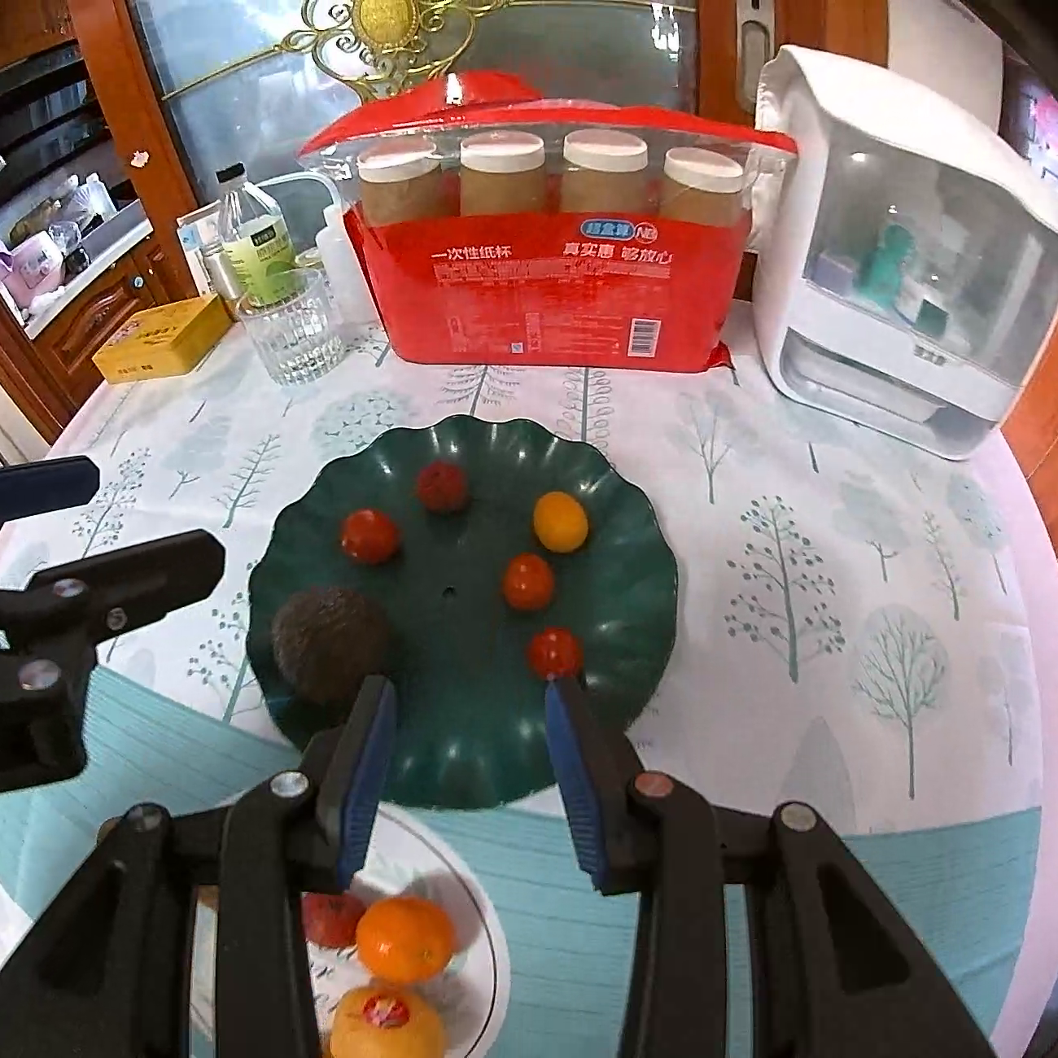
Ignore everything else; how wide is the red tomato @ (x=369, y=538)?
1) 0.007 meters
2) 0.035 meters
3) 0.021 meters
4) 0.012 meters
2

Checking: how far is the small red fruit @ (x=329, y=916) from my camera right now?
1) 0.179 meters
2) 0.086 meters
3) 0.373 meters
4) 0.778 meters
1

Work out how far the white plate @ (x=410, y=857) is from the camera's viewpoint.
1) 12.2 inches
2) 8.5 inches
2

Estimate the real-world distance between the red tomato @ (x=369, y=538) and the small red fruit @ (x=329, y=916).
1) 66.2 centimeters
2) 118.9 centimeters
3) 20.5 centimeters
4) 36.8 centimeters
3

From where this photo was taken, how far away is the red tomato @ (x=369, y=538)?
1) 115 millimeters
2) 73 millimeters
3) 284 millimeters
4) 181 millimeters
3

